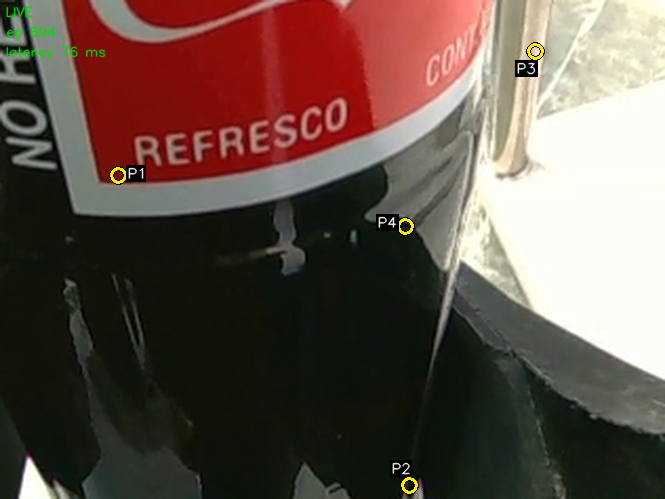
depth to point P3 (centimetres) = 40.8
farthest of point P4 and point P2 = point P2
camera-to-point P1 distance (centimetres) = 6.2
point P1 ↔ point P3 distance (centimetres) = 37.6
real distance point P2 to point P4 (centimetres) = 4.8
